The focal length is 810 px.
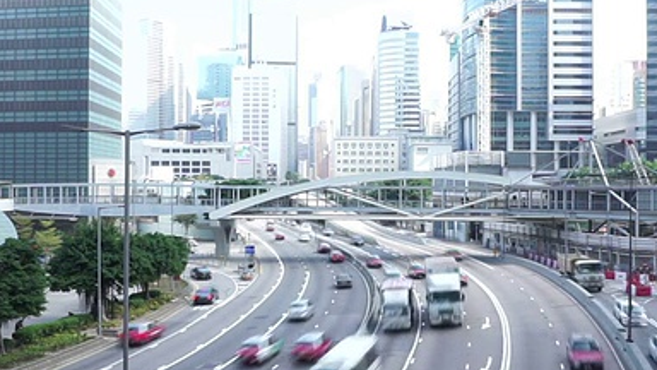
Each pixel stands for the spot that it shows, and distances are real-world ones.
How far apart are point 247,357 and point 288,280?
3389 cm

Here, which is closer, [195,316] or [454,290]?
[454,290]

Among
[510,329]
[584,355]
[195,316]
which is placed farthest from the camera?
[195,316]

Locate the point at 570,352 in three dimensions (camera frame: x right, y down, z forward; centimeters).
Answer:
(1021, 703, 3412)

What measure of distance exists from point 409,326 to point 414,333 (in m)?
0.49

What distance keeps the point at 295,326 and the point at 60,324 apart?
12.7 meters

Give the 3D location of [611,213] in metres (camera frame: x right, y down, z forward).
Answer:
(25.96, 2.58, 73.98)

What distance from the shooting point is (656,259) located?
69892 millimetres

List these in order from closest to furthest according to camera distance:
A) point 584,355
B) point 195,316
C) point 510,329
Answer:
point 584,355 < point 510,329 < point 195,316

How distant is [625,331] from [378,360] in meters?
14.5

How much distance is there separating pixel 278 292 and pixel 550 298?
20639 mm

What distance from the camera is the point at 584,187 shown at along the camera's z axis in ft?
251

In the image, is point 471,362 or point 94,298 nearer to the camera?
point 471,362

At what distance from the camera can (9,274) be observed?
36.1m

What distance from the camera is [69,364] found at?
1480 inches

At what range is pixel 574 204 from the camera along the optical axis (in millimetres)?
78462

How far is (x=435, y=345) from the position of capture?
39511 millimetres

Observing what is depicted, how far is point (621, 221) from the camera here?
76.3m

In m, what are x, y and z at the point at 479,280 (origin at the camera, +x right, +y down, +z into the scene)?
(12.01, 7.52, 64.25)

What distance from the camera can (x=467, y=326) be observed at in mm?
44242

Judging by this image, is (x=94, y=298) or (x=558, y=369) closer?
(x=558, y=369)

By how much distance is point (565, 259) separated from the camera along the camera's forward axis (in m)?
67.6

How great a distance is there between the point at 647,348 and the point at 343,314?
18893 millimetres
